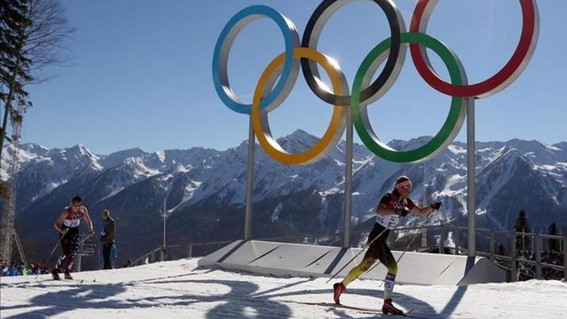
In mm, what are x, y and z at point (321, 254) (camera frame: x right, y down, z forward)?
(942, 2363, 14117)

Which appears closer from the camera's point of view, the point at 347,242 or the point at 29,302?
the point at 29,302

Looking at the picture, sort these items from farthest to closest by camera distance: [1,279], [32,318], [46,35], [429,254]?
[46,35] → [429,254] → [1,279] → [32,318]

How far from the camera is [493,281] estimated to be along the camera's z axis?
1217 centimetres

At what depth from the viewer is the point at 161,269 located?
48.9 ft

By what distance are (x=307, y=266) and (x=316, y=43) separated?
6.17m

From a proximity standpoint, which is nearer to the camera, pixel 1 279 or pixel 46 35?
pixel 1 279

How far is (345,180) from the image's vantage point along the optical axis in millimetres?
15156

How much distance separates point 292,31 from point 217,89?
10.2 ft

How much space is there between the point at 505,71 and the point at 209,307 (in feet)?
26.6

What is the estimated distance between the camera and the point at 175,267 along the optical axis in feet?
50.7

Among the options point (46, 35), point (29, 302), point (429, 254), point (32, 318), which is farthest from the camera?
point (46, 35)

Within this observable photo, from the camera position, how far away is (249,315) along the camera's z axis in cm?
765

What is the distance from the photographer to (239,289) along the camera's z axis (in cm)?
1070

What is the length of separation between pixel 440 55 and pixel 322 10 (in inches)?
154

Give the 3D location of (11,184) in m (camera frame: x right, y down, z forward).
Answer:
(-25.79, 2.33, 53.78)

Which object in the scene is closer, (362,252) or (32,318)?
(32,318)

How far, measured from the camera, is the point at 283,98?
16.1m

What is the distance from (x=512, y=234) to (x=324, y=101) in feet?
18.7

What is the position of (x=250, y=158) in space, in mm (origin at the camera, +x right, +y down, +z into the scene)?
(-1001, -33, 16984)

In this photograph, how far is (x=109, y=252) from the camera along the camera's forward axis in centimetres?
1694

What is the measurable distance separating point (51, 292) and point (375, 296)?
542cm

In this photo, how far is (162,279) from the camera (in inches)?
487
